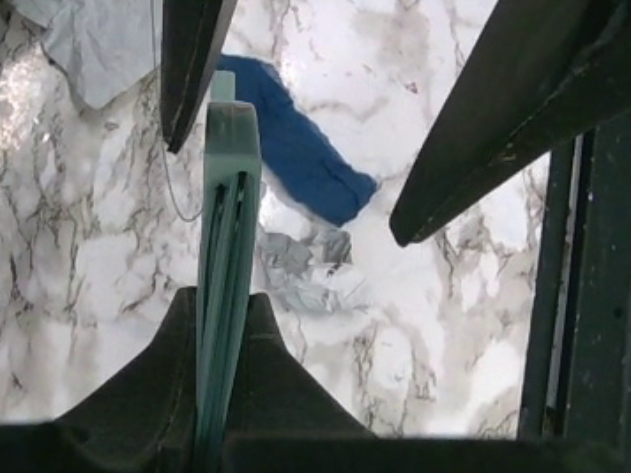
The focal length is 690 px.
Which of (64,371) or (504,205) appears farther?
(504,205)

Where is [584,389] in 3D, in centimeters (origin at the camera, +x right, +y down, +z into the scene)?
(16.9, 9.7, 45.5)

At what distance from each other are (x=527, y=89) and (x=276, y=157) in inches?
11.01

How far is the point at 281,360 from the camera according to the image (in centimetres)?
10.3

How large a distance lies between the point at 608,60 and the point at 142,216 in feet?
0.94

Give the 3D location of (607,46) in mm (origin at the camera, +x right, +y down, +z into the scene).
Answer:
(35, -23, 87)

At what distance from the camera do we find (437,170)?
5.01 inches

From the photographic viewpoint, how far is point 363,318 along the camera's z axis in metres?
0.39

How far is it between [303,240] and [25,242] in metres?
0.14

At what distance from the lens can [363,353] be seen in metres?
0.39

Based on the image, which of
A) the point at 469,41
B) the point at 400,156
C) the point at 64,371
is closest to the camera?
the point at 64,371

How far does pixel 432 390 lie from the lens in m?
0.41

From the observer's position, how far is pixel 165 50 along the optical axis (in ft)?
0.35

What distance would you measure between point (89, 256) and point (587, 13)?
0.926ft

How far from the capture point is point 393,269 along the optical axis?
1.323 ft

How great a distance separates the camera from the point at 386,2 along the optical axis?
42.3cm

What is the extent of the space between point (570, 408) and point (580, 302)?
6.8 centimetres

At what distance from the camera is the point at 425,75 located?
0.43 m

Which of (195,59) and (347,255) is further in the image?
(347,255)

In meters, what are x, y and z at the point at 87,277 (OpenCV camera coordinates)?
(-0.111, 0.020, 0.330)

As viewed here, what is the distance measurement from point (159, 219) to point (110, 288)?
1.69 inches

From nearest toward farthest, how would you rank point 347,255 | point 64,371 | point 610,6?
1. point 610,6
2. point 64,371
3. point 347,255

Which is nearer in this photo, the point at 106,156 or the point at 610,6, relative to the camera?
the point at 610,6
